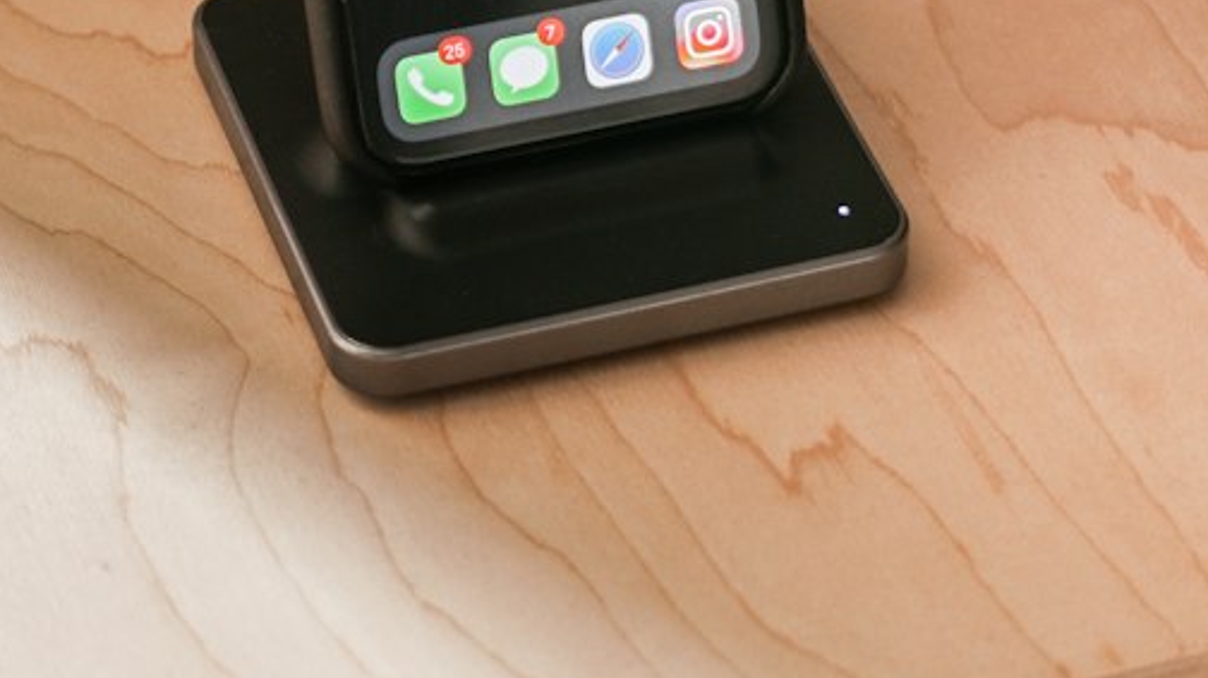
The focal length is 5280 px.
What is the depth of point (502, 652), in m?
0.73
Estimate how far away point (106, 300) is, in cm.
78.0
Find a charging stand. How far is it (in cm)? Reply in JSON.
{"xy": [545, 219], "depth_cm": 77.8}
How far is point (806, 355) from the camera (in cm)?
77.4
